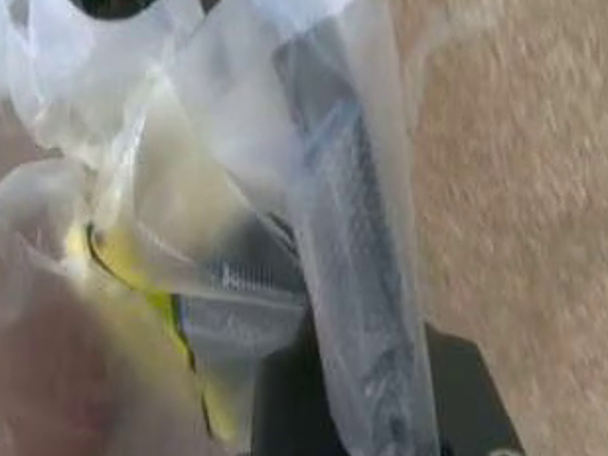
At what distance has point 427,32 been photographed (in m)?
0.389

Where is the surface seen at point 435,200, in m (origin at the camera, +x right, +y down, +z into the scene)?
(0.073, -0.011, 0.370)

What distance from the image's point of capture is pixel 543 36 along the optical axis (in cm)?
36.9

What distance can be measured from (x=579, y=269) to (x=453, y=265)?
0.064 metres

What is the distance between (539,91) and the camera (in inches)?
14.33

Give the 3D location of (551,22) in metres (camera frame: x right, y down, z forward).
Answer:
(0.136, -0.084, 0.369)

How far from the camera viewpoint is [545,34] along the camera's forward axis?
14.52 inches

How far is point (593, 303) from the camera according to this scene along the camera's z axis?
0.332m

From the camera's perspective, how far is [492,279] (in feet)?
1.150

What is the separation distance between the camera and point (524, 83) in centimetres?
36.7

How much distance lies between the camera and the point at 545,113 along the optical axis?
0.360 metres

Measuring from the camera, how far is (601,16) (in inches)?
14.25

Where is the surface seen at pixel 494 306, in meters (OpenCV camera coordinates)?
(0.102, 0.032, 0.347)
